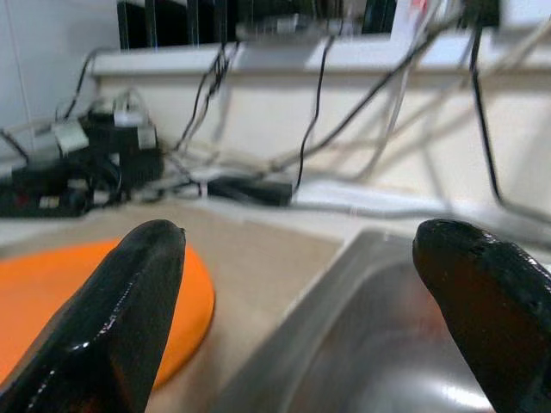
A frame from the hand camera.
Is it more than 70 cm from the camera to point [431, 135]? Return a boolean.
false
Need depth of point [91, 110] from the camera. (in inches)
25.7 in or so.
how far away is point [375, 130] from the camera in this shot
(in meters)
It's 0.491 m away.
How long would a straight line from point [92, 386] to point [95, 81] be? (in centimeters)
Looks like 84.8 cm.
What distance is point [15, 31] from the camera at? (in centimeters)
Maybe 63.1 cm.
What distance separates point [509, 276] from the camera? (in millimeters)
It's 66 mm away.
